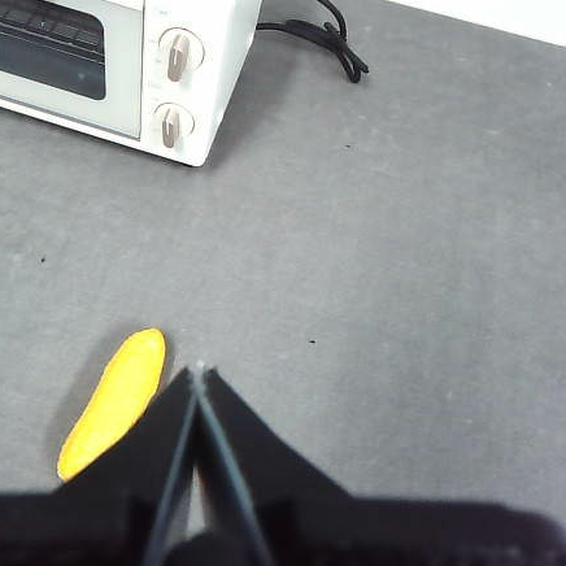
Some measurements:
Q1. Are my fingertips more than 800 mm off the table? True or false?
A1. False

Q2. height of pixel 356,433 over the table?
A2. 0 mm

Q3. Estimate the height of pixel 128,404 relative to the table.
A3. 41 mm

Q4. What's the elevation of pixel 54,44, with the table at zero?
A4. 101 mm

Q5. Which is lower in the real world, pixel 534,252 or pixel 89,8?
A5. Pixel 534,252

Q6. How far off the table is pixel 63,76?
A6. 81 mm

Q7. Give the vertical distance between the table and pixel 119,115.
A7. 58 mm

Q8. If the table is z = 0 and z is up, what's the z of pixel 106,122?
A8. 45 mm

